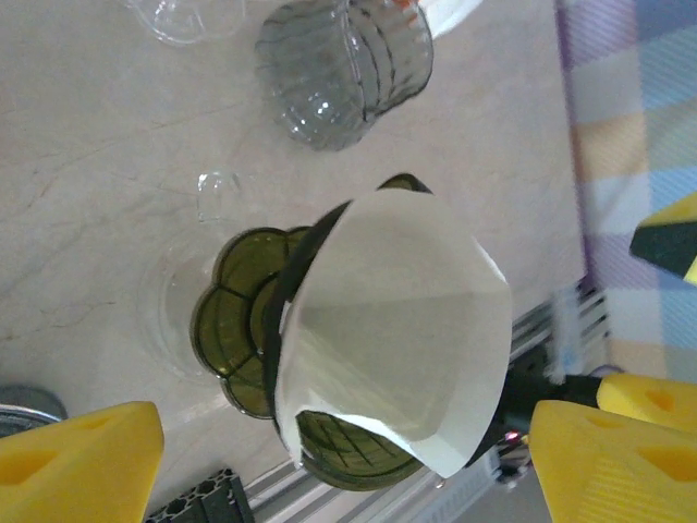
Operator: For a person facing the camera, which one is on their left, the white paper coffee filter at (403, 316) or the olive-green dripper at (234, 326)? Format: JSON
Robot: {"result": "the white paper coffee filter"}
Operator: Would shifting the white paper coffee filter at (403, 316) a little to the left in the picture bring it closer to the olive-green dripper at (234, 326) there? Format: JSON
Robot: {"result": "yes"}
